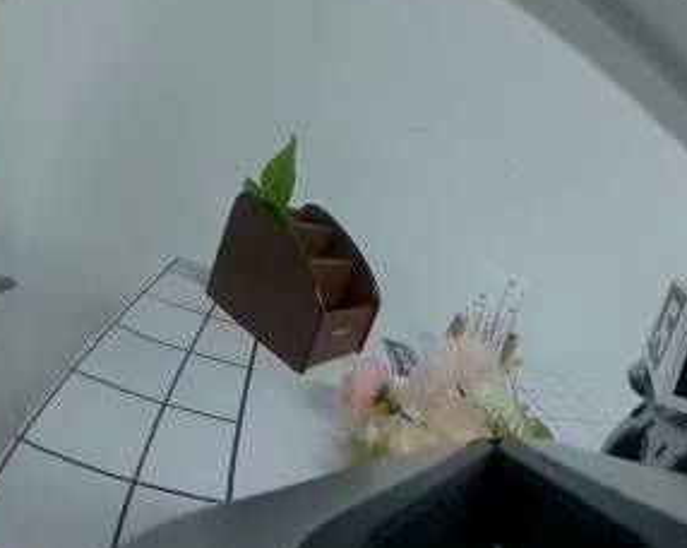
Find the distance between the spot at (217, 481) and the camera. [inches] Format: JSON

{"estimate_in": 8.2}

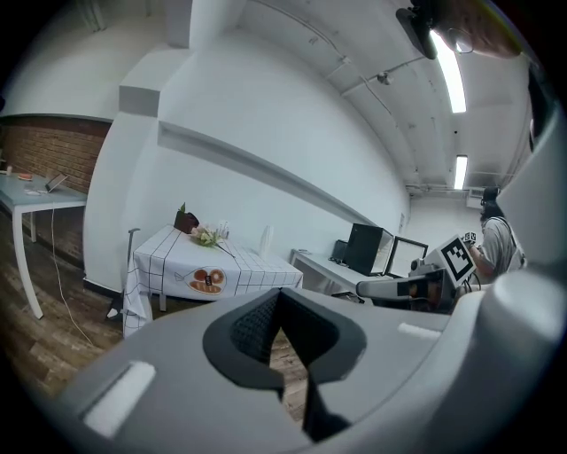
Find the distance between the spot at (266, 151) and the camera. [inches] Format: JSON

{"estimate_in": 41.8}

